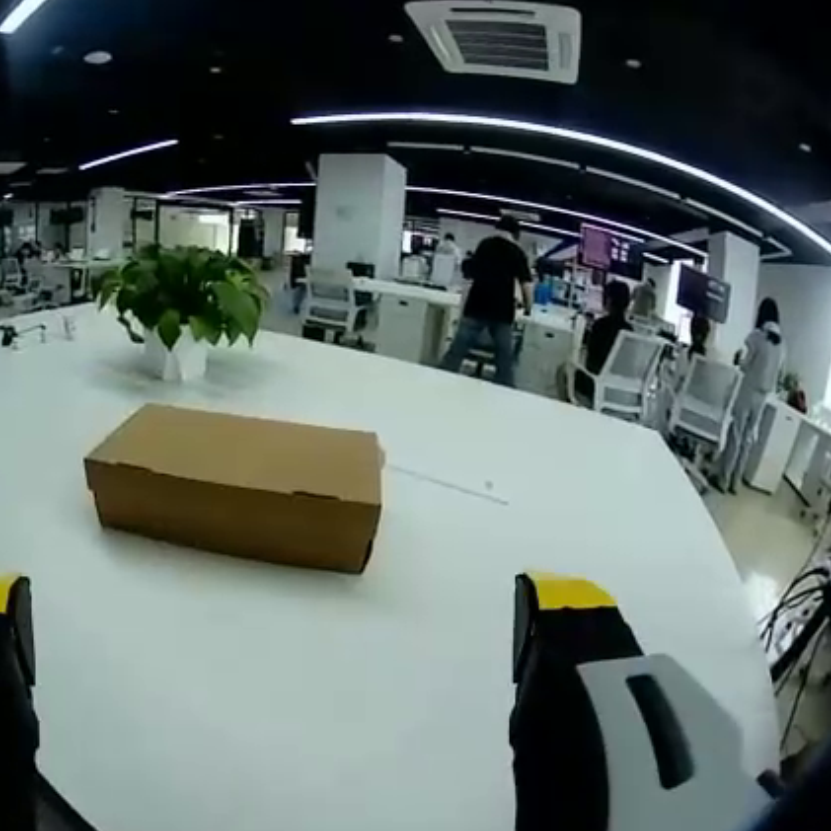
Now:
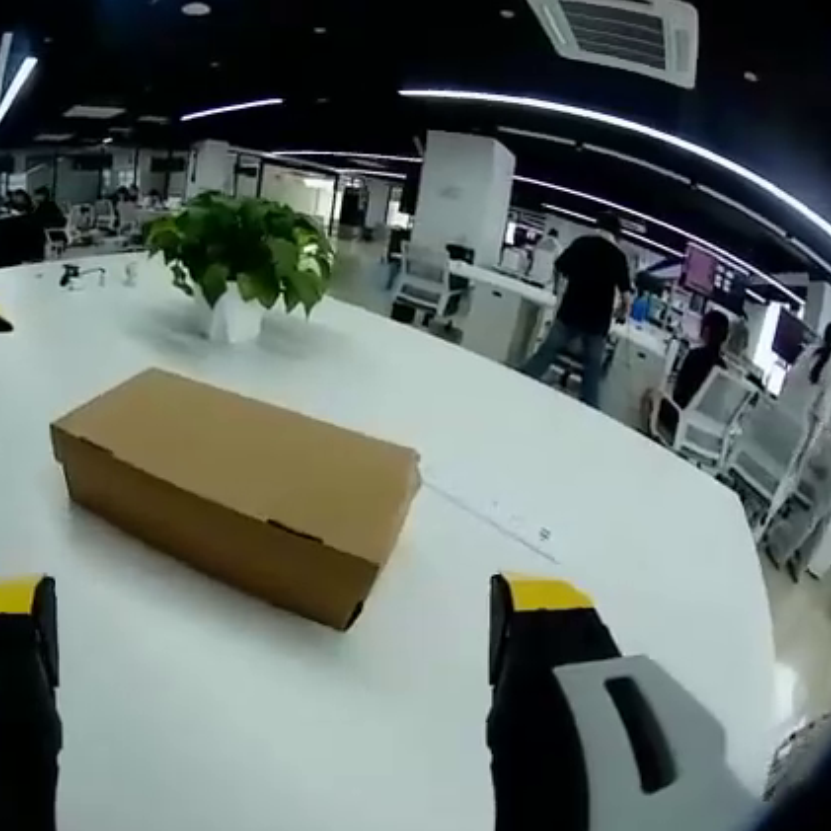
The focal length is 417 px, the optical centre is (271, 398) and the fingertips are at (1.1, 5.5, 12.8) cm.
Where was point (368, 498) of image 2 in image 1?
[355, 468]
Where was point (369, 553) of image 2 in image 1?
[372, 499]
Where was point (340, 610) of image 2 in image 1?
[355, 554]
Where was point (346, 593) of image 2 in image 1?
[359, 537]
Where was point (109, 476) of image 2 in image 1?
[139, 493]
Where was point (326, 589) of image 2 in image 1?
[343, 539]
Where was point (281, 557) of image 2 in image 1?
[301, 524]
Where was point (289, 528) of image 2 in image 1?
[311, 493]
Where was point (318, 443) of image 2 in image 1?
[304, 438]
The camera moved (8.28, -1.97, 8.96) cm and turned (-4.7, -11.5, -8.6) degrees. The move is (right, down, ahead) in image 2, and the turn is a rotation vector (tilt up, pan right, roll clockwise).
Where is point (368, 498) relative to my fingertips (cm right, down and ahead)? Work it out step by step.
Match in image 1: (355, 468)
Lens distortion: small
With the camera's turn undone = (355, 468) rotated by (4.7, 11.5, 8.6) degrees = (435, 455)
Parallax in x = 435 - 368 = 67 px
Pixels from centre = 435 - 271 = 164 px
Depth = (focal length * move right - pixels from centre * move ahead) / parallax = (417 * 8.28 - 164 * 8.96) / 67 = (3452.76 - 1469.44) / 67 = 1983.32 / 67 = 29.6 cm
Right of the camera ~ 7.1 cm
Down from the camera ~ 7.4 cm
Offset = (right, down, depth) - fingertips = (7.1, 7.4, 29.6) - (1.1, 5.5, 12.8) = (6.0, 1.9, 16.8) cm
Between the fingers? no
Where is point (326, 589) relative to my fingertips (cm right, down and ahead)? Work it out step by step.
Match in image 1: (343, 539)
Lens distortion: small
With the camera's turn undone = (343, 539) rotated by (4.7, 11.5, 8.6) degrees = (410, 524)
Parallax in x = 410 - 326 = 84 px
Pixels from centre = 410 - 271 = 139 px
Depth = (focal length * move right - pixels from centre * move ahead) / parallax = (417 * 8.28 - 139 * 8.96) / 84 = (3452.76 - 1245.44) / 84 = 2207.32 / 84 = 26.3 cm
Right of the camera ~ 3.8 cm
Down from the camera ~ 13.0 cm
Offset = (right, down, depth) - fingertips = (3.8, 13.0, 26.3) - (1.1, 5.5, 12.8) = (2.7, 7.5, 13.5) cm
Between the fingers? no
